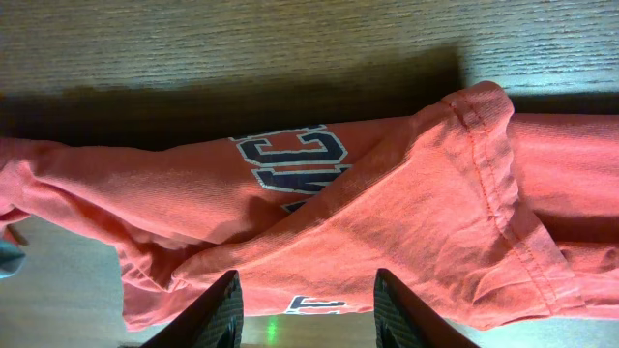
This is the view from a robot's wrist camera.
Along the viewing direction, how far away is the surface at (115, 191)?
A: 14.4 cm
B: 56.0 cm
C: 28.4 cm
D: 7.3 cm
A

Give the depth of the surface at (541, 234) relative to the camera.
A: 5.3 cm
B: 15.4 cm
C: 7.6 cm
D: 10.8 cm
B

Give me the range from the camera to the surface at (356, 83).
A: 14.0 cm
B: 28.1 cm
A

